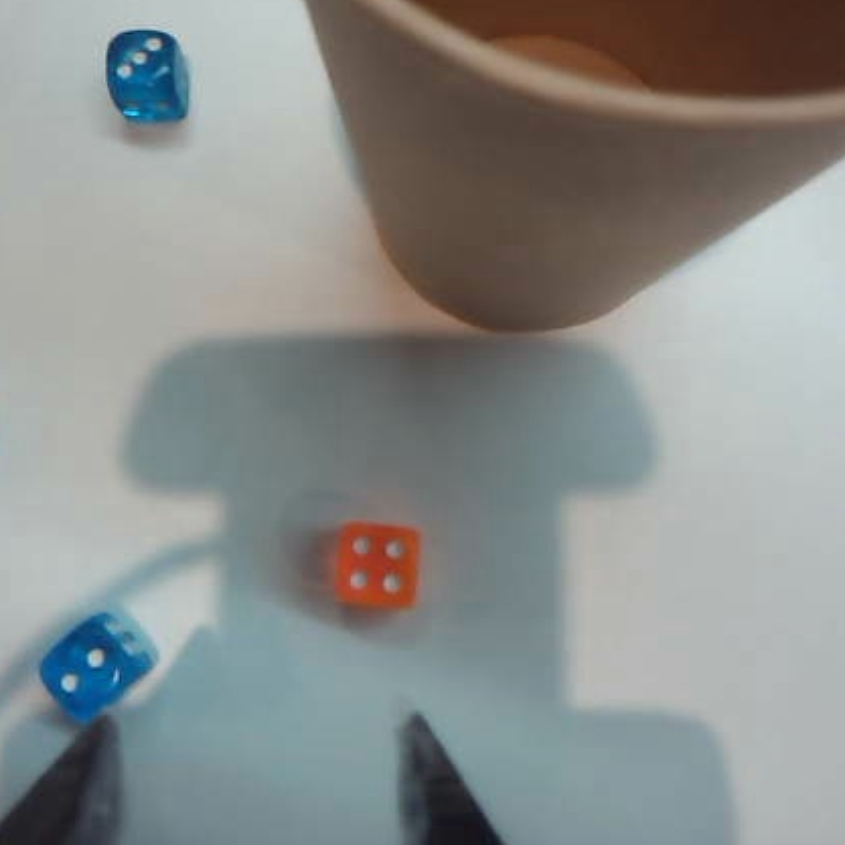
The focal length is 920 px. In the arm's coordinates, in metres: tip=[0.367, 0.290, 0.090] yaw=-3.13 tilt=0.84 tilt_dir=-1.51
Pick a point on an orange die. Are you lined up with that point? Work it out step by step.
Orange die: at (377, 556)
Spot straight below the gripper: (305, 686)
Offset right in the picture: about 0.011 m
Offset up in the picture: about 0.018 m
Picture right, in the arm's axes = (cos(yaw), sin(yaw)) = (cos(-3.13), sin(-3.13)) = (-1.000, -0.012)
Picture up, in the arm's axes = (-sin(yaw), cos(yaw)) = (0.012, -1.000)
Move = offset right * picture right + offset up * picture up = 0.011 * (-1.000, -0.012) + 0.018 * (0.012, -1.000) = (-0.011, -0.018) m
Goal = tip + move = (0.367, 0.290) + (-0.011, -0.018) = (0.356, 0.272) m
Distance to move = sqrt((-0.011)^2 + (-0.018)^2) = 0.021 m
Lined up (within 0.02 m)? 0.021 >= 0.02, so no
